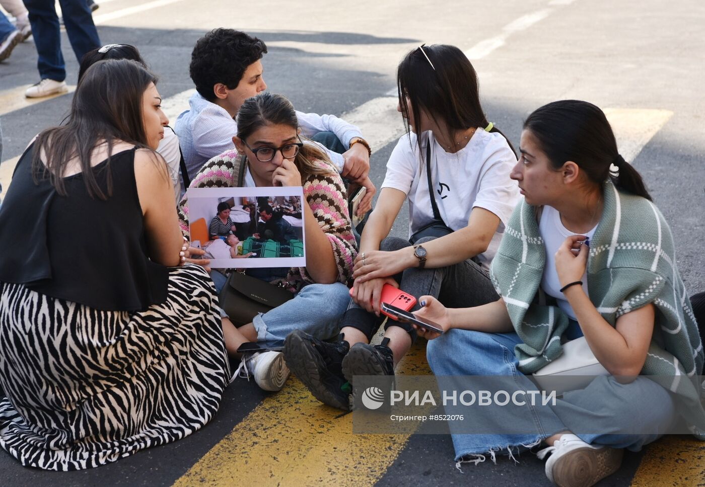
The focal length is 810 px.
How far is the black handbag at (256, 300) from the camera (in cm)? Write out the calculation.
Edges: (231, 322), (287, 290)
Physical span ≈ 28.4 cm
Span in the image = √((287 − 231)² + (322 − 290)²) = 64 px
Distance from the camera = focal length × physical span ÷ span in the image = 810 × 28.4 ÷ 64 = 359.4 cm
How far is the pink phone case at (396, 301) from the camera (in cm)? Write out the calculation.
Edges: (381, 289), (413, 307)
Physical span ≈ 14.8 cm
Span in the image = √((413 − 381)² + (307 − 289)²) = 37 px
Distance from the camera = focal length × physical span ÷ span in the image = 810 × 14.8 ÷ 37 = 324.0 cm
